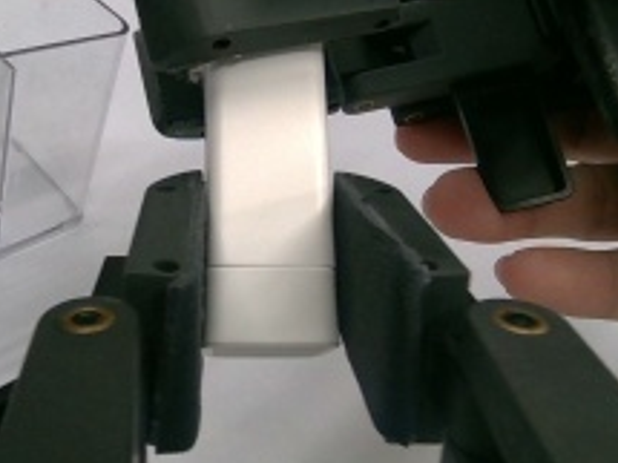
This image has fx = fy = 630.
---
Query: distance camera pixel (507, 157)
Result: about 14.4 centimeters
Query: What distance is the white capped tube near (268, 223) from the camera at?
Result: about 9.2 centimeters
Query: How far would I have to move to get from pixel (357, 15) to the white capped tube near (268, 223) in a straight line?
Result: about 3.7 centimeters
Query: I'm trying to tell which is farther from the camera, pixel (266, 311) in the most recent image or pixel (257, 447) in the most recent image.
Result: pixel (257, 447) in the most recent image
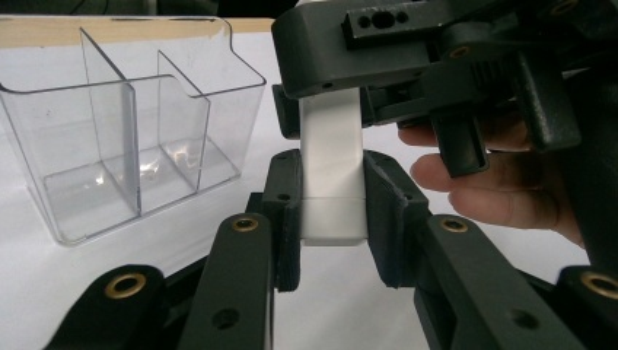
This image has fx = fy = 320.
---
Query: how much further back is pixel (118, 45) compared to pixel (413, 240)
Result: about 11.3 centimeters
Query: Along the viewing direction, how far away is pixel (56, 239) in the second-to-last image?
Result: about 22.9 centimeters
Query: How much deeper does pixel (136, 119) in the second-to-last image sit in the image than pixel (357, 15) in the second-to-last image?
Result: about 20.1 centimeters
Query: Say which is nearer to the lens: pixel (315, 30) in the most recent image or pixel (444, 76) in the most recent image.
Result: pixel (315, 30) in the most recent image
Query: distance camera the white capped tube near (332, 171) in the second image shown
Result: about 8.8 centimeters
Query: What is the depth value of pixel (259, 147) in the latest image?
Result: about 28.8 centimeters
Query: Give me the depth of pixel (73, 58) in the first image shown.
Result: about 17.6 centimeters
